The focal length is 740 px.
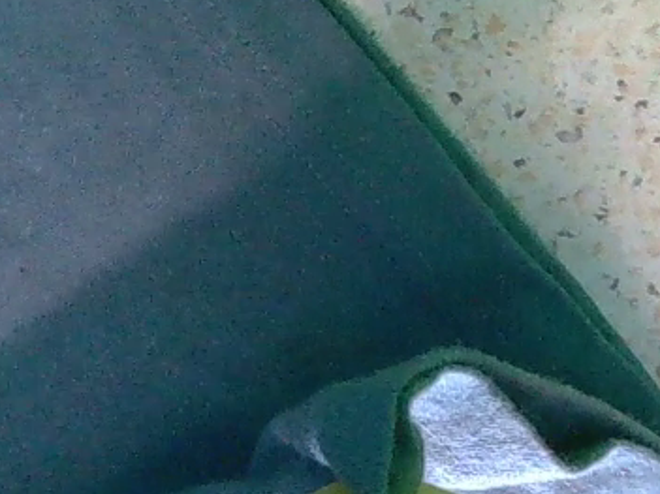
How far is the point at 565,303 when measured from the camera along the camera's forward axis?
141mm

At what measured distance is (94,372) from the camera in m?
0.17

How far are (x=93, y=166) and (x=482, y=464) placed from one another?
96 mm

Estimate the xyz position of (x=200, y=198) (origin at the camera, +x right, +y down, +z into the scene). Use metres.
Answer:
(-0.026, -0.010, 0.148)

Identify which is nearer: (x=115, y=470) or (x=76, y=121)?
(x=76, y=121)

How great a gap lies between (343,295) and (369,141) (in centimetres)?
3.2

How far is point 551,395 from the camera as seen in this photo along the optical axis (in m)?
0.14

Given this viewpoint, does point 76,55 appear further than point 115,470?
No

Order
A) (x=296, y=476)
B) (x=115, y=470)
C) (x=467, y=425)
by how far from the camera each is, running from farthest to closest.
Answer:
(x=115, y=470), (x=296, y=476), (x=467, y=425)

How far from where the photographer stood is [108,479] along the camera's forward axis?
0.17 meters

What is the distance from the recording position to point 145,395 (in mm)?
165

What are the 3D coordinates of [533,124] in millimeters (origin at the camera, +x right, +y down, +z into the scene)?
(37, -22, 133)

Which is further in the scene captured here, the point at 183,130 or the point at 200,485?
the point at 200,485

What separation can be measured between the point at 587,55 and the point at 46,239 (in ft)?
0.37

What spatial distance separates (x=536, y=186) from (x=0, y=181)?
0.353ft

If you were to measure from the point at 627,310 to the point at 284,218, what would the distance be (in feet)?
0.23

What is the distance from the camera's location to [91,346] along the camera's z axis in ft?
0.54

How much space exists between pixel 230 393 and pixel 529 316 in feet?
0.22

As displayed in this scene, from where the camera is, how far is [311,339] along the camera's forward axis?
15.3 centimetres

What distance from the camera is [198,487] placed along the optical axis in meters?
0.17

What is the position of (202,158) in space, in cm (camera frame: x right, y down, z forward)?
(-2.5, -1.7, 14.5)

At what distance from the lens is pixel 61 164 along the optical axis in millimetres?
150

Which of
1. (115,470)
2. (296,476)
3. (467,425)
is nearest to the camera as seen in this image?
(467,425)
